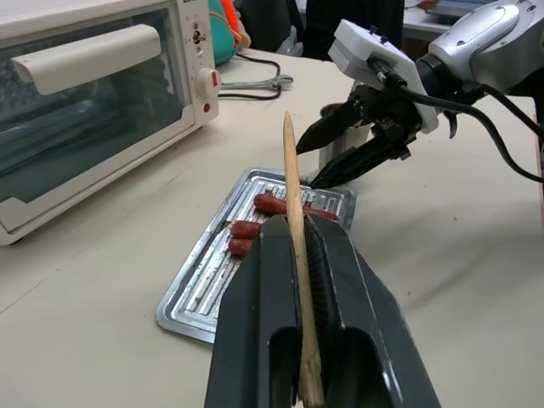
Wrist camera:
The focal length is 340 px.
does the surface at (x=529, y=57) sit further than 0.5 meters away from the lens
No
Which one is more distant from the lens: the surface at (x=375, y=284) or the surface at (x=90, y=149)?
The surface at (x=90, y=149)
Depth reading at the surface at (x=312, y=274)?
0.077 meters
